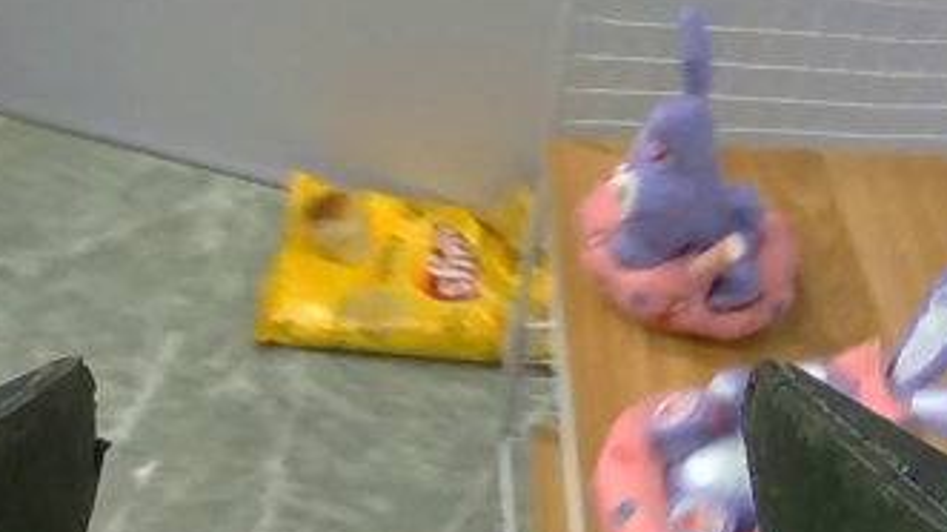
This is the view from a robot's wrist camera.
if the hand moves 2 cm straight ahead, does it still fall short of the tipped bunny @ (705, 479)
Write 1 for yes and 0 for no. 1
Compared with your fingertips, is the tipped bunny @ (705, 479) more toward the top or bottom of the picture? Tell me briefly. The tipped bunny @ (705, 479) is nearer the bottom of the picture than the fingertips.
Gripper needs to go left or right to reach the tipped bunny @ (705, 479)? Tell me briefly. right
